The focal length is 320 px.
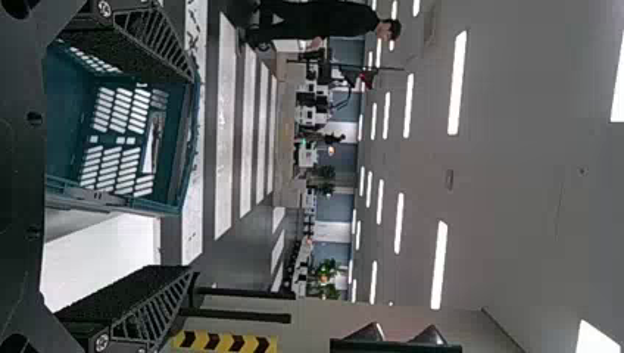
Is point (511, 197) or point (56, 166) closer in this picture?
point (56, 166)

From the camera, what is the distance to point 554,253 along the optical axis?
2.201 metres

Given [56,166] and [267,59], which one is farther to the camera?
[267,59]

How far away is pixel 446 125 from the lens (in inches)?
170.80

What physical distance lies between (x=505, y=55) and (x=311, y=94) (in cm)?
642.9

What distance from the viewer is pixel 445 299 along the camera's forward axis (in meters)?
3.983

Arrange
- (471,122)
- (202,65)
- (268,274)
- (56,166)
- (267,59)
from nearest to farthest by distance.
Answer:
(56,166) < (202,65) < (471,122) < (267,59) < (268,274)

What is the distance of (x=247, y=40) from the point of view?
400.7 centimetres

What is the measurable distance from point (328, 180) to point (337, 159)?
84.6cm

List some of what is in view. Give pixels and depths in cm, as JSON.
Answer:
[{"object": "crate", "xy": [69, 116], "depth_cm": 42.5}]

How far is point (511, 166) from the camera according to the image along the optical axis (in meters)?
2.777

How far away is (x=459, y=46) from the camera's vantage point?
3.984 metres

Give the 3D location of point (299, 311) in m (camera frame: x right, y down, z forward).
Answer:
(-0.116, 1.252, 2.924)

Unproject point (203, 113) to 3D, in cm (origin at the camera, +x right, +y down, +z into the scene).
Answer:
(-94.2, -53.2, 277.5)

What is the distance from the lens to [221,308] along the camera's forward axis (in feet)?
9.772

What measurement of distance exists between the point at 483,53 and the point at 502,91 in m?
0.696

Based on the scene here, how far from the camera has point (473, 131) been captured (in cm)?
353.5

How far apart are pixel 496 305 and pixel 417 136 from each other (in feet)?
11.318
